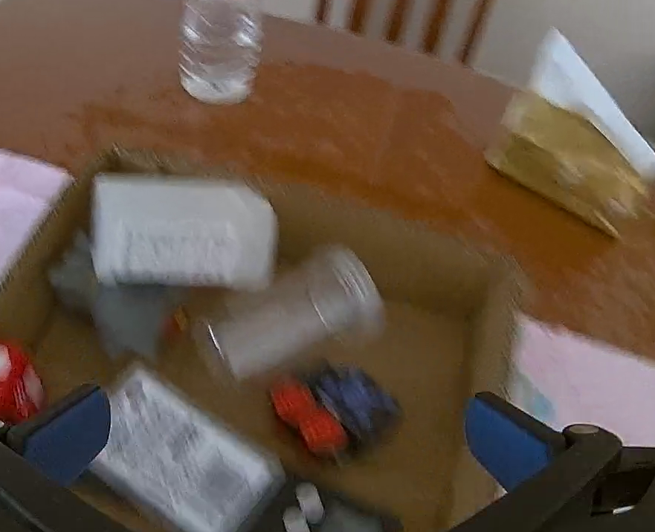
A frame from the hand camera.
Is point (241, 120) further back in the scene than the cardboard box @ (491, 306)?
Yes.
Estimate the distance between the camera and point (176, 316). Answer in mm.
About 273 millimeters.
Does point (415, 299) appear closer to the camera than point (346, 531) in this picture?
No.
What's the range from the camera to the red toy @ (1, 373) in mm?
About 215 millimeters.
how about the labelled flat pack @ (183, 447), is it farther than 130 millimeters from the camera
Yes.
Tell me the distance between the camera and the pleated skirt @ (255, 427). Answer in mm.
No pleated skirt visible.
